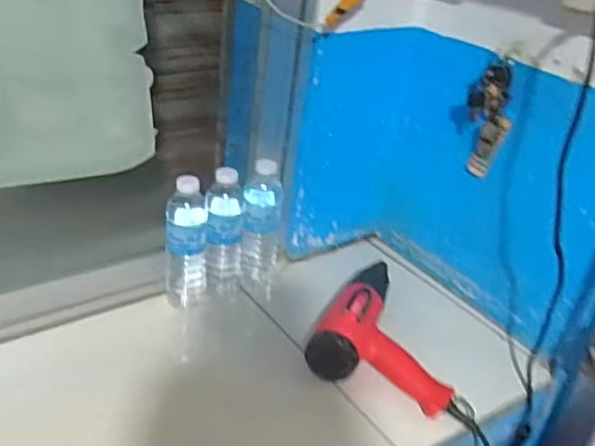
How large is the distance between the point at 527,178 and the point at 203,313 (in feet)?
1.679

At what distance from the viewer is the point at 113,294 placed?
915 mm

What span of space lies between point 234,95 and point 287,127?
222 mm

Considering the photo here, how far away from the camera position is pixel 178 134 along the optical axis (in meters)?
1.154

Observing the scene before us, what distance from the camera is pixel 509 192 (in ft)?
3.019

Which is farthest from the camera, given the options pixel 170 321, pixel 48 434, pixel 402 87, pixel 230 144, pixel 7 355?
pixel 230 144

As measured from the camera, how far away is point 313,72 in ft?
3.001

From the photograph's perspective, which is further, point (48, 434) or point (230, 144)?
point (230, 144)

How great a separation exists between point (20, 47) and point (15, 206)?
23.8 centimetres

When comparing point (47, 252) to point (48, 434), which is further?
point (47, 252)

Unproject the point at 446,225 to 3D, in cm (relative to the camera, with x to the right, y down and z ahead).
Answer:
(24.8, 0.5, 104.4)

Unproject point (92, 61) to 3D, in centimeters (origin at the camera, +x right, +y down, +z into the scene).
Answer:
(-24.6, -19.4, 72.5)

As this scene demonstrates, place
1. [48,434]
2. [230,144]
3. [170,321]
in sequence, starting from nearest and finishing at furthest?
[48,434]
[170,321]
[230,144]

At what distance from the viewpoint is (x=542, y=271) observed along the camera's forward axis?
2.953 feet

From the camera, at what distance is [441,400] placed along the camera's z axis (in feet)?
2.609

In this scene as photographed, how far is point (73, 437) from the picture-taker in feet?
2.413

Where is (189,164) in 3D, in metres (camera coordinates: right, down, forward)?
(-0.210, -0.114, 1.185)

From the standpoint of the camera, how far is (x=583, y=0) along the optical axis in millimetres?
729

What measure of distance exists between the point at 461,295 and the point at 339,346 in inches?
12.57

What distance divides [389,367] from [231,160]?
20.61 inches

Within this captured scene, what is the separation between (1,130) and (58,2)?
0.160 metres

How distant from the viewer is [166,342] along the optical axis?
0.891 metres
